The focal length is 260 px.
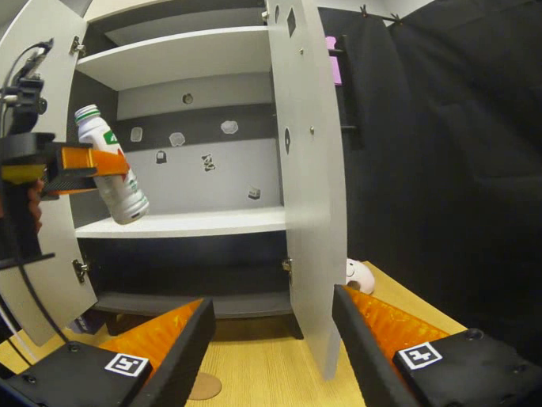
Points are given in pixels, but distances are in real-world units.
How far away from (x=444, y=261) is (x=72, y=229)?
1.249m

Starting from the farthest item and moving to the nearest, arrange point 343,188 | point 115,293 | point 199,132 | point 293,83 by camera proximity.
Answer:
point 199,132 > point 115,293 > point 293,83 > point 343,188

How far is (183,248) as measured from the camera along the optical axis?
29.97 inches

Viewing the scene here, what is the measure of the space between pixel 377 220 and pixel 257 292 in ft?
2.031

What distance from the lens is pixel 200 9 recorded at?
0.455m

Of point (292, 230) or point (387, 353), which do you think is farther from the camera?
point (292, 230)

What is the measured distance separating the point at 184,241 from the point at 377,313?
728mm

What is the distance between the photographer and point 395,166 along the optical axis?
3.043 ft

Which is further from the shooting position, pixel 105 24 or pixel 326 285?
pixel 105 24

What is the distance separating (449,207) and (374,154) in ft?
1.280

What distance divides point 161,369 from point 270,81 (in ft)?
2.606

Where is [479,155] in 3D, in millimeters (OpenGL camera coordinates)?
(753, 177, -664)

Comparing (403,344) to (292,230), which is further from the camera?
(292,230)

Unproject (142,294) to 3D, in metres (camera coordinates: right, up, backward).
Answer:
(-0.325, -0.272, -0.552)

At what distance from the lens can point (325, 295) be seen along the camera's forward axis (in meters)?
0.250

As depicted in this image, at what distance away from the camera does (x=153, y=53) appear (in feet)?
1.471

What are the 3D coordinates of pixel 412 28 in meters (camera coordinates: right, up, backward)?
(0.687, 0.917, -0.778)

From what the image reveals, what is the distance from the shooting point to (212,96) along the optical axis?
693mm

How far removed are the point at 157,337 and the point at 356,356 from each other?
0.092m

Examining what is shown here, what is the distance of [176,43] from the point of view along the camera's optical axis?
420 millimetres

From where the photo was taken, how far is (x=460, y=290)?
29.21 inches

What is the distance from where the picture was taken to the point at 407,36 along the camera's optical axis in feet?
2.697

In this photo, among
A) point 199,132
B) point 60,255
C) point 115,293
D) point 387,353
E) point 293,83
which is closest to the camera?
point 387,353
